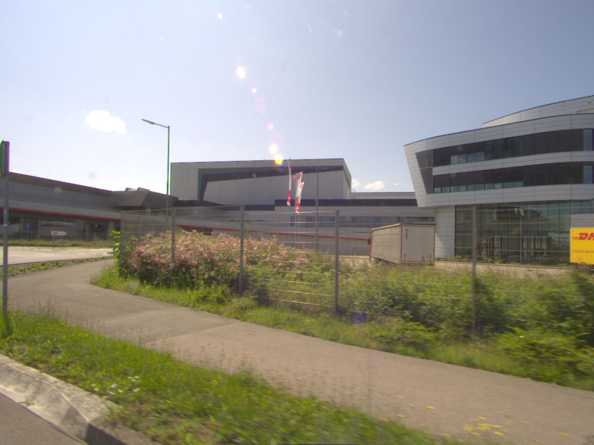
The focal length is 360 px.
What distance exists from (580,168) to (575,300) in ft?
167

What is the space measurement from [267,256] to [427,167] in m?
52.5

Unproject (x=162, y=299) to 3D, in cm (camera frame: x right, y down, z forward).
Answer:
(-310, 173, 857)

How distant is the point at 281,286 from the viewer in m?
8.35

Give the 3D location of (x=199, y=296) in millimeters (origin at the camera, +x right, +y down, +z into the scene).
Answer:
(-2111, 1565, 8067)

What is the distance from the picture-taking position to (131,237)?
37.3 ft

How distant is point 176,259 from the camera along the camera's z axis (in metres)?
9.93

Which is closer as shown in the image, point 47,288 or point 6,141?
point 6,141

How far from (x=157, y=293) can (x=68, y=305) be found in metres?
1.80

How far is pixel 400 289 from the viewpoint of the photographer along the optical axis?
6.36m

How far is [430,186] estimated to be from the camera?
56790mm

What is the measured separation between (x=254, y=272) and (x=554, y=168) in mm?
51109

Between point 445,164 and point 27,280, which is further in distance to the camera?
point 445,164

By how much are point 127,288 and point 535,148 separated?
5310 cm

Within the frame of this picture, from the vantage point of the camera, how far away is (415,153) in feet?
196

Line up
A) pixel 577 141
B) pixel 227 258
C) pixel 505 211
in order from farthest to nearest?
pixel 577 141
pixel 227 258
pixel 505 211

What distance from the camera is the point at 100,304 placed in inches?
311

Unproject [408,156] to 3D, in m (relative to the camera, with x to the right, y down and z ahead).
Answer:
(18.97, -10.81, 61.08)

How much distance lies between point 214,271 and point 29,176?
271 ft

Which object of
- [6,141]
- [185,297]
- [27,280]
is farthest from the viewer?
[27,280]

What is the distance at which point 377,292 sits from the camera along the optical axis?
6613 millimetres

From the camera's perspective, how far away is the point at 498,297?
18.4ft

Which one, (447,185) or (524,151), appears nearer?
(524,151)
